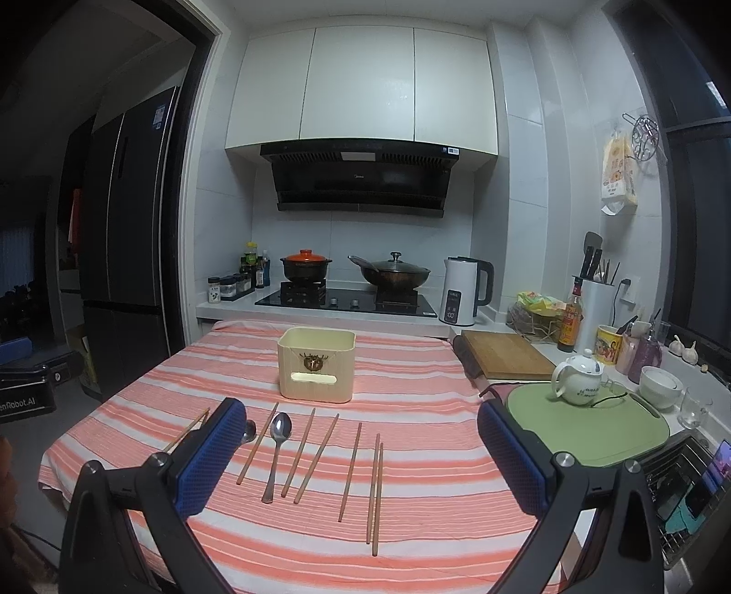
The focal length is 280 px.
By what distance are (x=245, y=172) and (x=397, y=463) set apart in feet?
5.005

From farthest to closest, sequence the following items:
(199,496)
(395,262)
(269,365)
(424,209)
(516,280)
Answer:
(424,209) > (395,262) > (516,280) > (269,365) > (199,496)

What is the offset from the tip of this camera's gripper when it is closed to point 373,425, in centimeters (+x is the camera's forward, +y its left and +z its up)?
(38.4, -2.3, -17.4)

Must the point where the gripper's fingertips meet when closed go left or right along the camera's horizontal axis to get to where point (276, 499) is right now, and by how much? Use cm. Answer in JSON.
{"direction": "left", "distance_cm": 11.9}

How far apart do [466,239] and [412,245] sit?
313mm

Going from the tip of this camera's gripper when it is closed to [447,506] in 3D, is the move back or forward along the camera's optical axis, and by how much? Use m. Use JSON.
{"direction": "forward", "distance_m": 0.186}

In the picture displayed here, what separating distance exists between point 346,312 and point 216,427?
3.249ft

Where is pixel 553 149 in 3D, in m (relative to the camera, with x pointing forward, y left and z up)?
(0.792, -0.783, 0.680)

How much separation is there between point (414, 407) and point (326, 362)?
21.1 centimetres

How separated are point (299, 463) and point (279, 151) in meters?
1.203

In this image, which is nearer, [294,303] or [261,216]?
[294,303]

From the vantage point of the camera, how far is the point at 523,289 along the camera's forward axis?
1.013 metres

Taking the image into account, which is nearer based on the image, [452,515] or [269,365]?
[452,515]

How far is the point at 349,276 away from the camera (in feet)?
5.116

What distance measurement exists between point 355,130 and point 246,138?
514mm

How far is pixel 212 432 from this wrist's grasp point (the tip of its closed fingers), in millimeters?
71

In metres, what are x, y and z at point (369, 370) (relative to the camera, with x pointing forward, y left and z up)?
(0.738, -0.022, -0.144)

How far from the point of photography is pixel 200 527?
23.7cm

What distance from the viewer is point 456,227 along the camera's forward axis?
1438 millimetres

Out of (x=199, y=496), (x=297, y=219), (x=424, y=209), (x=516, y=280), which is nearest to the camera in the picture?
(x=199, y=496)

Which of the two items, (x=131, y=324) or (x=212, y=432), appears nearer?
(x=212, y=432)

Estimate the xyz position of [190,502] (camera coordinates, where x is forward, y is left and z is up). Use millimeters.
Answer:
(60, 52, -58)

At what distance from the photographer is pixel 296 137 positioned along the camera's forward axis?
1027 mm

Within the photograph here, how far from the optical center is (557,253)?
0.878 meters

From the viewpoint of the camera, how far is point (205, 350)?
77.3 centimetres

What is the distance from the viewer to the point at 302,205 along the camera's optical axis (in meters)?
1.420

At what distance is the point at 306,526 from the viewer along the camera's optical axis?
0.279 metres
